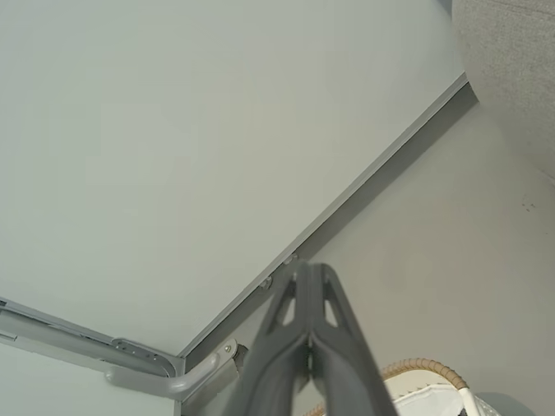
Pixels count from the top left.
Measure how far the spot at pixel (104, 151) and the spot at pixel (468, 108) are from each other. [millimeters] The estimated distance from the spot at pixel (468, 108) to the spot at pixel (104, 151) is 660 mm.
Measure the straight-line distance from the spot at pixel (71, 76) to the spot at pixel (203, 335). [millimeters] Going straight from the spot at pixel (71, 76) to the spot at pixel (203, 335) covers 634 mm.
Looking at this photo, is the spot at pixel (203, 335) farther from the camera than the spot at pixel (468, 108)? yes
